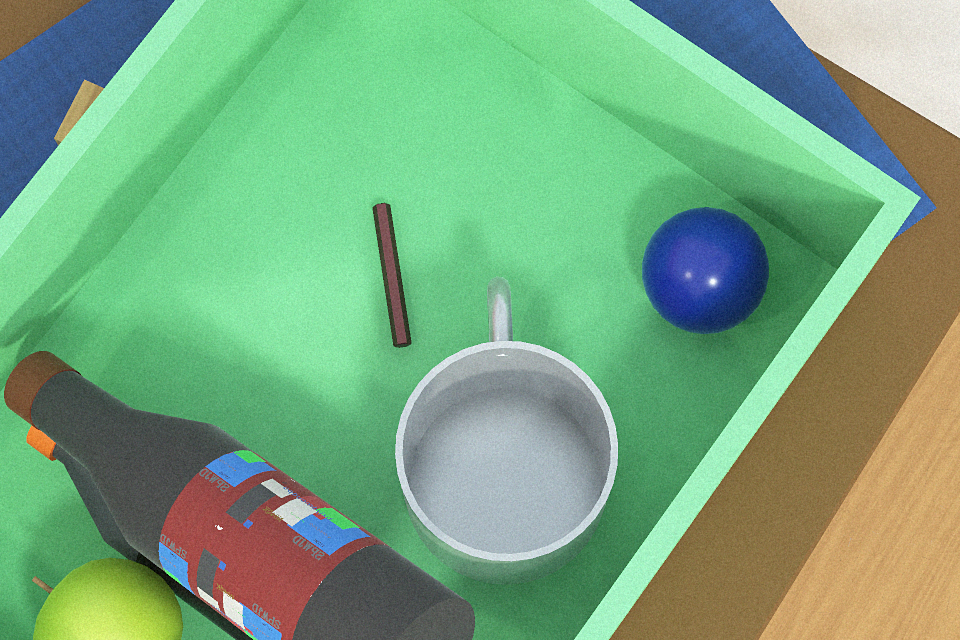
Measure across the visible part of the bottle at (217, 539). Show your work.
Actual size ≈ 5.8 cm
Edges: (185, 586), (270, 464)
Size in pixels = √((270 − 185)² + (586 − 464)²) = 149 px
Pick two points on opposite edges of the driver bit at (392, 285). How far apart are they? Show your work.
Actual size ≈ 6.8 cm
Edges: (380, 203), (402, 346)
Size in pixels = √((402 − 380)² + (346 − 203)²) = 145 px
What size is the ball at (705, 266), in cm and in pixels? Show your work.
Actual size ≈ 5.6 cm
Edges: (705, 207), (705, 333)
Size in pixels = 333 − 207 = 126 px
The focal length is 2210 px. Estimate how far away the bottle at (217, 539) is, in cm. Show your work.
Depth = focal length × actual size ÷ size in pixels = 2210 × 5.8 ÷ 149 = 86.0 cm
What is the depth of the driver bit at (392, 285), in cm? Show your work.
Depth = focal length × actual size ÷ size in pixels = 2210 × 6.8 ÷ 145 = 103.6 cm
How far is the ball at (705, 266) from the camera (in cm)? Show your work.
Depth = focal length × actual size ÷ size in pixels = 2210 × 5.6 ÷ 126 = 98.2 cm
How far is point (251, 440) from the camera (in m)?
1.002
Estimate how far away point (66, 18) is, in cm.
105.1
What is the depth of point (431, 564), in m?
0.989
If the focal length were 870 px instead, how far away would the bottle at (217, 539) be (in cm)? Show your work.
Depth = focal length × actual size ÷ size in pixels = 870 × 5.8 ÷ 149 = 33.9 cm
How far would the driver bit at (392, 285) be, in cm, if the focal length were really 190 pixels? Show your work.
Depth = focal length × actual size ÷ size in pixels = 190 × 6.8 ÷ 145 = 8.9 cm
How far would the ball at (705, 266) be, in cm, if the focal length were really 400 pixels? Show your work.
Depth = focal length × actual size ÷ size in pixels = 400 × 5.6 ÷ 126 = 17.8 cm
